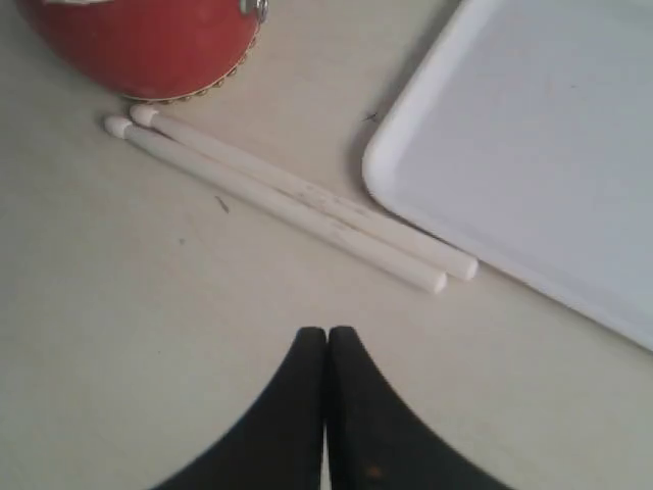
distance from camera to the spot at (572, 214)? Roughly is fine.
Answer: Approximately 0.27 meters.
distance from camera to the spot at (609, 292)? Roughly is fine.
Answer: Approximately 0.26 meters.
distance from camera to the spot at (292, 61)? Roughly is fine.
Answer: Approximately 0.33 meters.
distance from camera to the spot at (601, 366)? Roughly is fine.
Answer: Approximately 0.25 meters.
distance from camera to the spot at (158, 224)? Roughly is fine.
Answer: Approximately 0.30 meters.
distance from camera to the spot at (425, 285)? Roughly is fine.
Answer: Approximately 0.27 meters.
